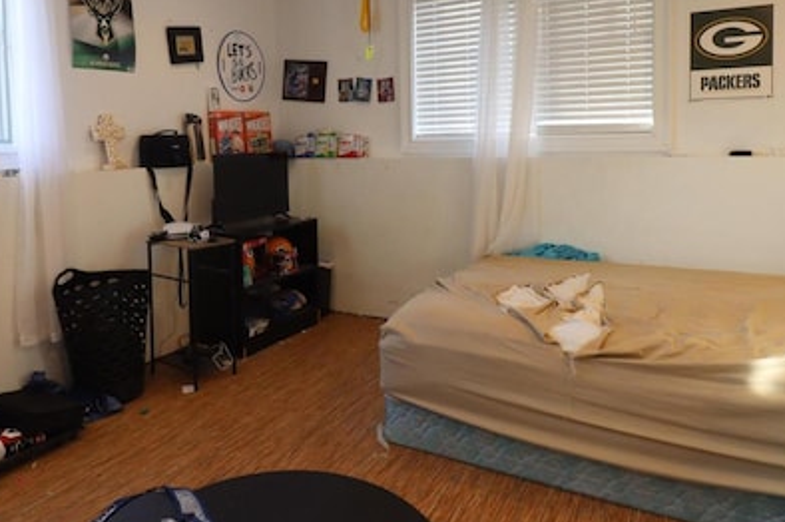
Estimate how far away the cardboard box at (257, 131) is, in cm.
411.3
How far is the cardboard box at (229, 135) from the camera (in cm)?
386.5
